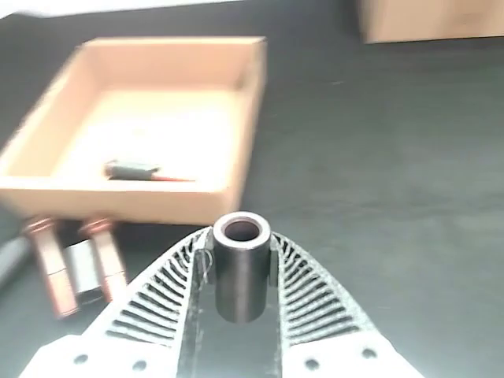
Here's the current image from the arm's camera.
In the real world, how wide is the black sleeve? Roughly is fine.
2 cm
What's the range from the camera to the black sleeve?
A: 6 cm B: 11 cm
B
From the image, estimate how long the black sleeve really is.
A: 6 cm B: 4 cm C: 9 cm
B
